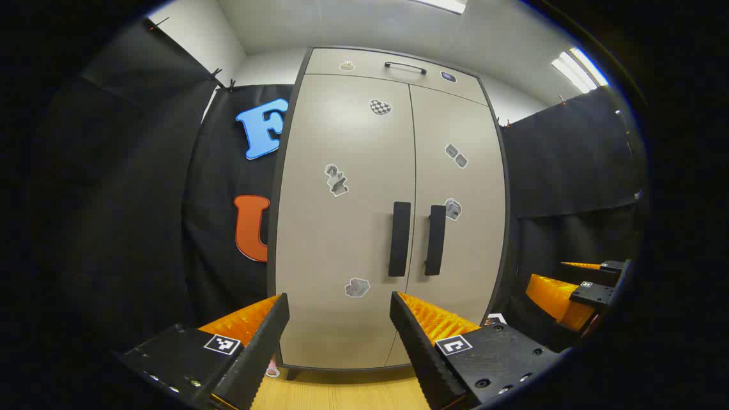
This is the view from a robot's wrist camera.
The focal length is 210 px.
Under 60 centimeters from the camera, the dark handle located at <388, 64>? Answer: Yes.
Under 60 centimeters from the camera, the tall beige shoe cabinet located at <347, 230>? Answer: Yes.
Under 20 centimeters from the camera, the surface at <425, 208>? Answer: No.
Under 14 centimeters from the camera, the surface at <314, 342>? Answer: No.
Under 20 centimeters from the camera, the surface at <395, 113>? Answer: No.
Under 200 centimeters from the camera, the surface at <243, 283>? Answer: Yes.
